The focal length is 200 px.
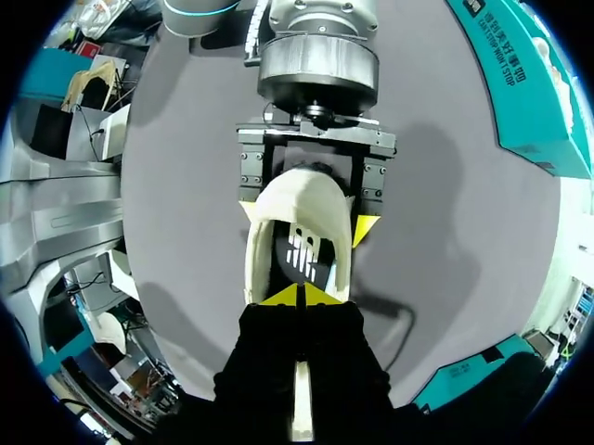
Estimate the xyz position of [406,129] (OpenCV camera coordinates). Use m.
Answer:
(0.118, -0.094, 0.183)

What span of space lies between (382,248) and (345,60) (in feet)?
0.62

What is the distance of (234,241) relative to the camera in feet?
0.74

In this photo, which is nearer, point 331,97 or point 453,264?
point 331,97

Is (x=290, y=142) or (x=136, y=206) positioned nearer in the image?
(x=290, y=142)

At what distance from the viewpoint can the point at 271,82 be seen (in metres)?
0.08

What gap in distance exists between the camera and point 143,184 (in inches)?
9.30

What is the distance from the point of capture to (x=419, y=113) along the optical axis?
0.18 m

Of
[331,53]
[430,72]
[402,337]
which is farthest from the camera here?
[402,337]

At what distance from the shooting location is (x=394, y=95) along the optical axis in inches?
7.04

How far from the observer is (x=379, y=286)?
0.689ft

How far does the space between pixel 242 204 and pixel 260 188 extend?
22mm

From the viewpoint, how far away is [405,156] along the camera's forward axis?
7.40 inches

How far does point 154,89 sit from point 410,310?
1.713 ft

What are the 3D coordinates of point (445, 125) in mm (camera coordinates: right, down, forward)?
(177, -107, 174)

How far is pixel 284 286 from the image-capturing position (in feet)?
0.62

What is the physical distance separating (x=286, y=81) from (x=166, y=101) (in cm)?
26.8

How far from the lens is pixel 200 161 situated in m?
0.22

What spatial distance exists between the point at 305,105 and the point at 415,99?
0.570 ft

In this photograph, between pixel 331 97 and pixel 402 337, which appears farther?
pixel 402 337

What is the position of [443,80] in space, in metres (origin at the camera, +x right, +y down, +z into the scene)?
(0.189, -0.177, 0.163)

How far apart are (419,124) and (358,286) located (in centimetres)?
20.2

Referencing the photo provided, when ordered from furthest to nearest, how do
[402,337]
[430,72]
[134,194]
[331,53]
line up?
1. [134,194]
2. [402,337]
3. [430,72]
4. [331,53]
